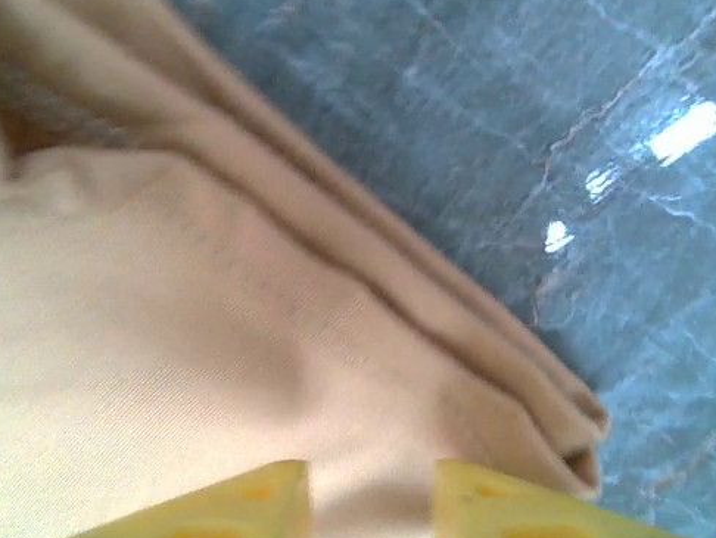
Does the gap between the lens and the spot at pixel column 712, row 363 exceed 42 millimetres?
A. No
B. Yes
B.
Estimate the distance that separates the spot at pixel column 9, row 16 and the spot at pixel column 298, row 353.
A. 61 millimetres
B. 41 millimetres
A.
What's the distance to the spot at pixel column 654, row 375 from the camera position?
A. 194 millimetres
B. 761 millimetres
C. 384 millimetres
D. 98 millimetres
D.
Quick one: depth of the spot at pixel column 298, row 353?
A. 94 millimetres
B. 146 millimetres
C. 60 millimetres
A.
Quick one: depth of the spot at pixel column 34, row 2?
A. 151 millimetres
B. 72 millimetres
B.
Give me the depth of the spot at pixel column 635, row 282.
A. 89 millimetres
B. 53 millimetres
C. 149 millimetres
A.
